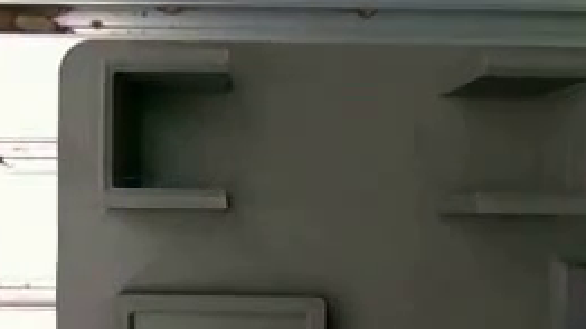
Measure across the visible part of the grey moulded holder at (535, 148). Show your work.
Physical span ≈ 4.0 cm
Edges: (528, 50), (528, 213)
Apparent span = 213 - 50 = 163 px
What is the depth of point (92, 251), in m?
0.252
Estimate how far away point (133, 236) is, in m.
0.252
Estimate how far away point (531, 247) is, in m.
0.251
